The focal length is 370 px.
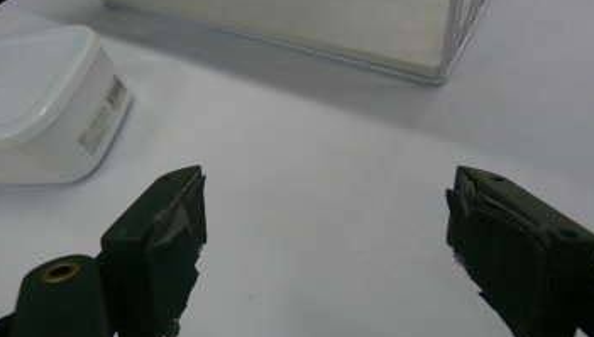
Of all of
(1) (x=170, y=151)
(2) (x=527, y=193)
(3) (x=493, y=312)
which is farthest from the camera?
(1) (x=170, y=151)

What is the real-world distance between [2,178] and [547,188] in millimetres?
353

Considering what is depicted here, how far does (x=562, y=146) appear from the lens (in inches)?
8.47

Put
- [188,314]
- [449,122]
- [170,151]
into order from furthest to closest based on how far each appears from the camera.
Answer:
1. [170,151]
2. [449,122]
3. [188,314]

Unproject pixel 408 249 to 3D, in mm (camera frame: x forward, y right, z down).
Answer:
(200, 61, 44)

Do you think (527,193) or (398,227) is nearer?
(527,193)

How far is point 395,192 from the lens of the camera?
220 mm

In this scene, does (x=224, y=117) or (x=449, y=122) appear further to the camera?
(x=224, y=117)

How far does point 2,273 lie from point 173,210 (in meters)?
0.244

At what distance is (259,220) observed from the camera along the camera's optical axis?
22.7 cm

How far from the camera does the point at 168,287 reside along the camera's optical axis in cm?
7.3

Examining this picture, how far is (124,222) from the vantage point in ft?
0.233

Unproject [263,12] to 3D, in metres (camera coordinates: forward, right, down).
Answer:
(0.325, -0.030, -0.138)

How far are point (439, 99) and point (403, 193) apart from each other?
0.260 feet

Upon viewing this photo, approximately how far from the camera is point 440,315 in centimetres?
17.9

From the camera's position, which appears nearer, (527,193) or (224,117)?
(527,193)

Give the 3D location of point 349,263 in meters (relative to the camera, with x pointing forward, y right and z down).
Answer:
(0.202, 0.029, 0.052)

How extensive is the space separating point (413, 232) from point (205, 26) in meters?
0.275

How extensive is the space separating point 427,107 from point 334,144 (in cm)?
6.8

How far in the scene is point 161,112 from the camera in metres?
0.301

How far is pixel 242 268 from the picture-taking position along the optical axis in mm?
212

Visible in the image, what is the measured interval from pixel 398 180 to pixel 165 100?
203 mm

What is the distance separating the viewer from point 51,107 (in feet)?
0.742
